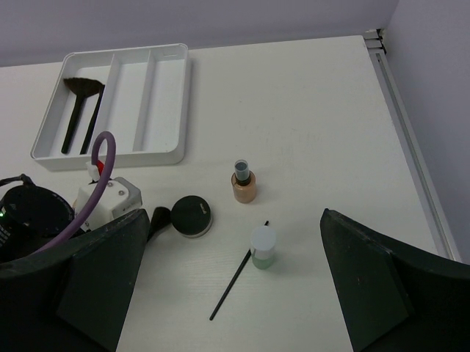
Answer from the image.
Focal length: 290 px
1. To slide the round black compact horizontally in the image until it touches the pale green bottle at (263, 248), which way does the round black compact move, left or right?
right
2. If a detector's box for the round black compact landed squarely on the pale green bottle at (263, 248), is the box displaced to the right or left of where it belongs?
right
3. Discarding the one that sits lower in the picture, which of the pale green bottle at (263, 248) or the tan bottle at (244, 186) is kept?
the tan bottle
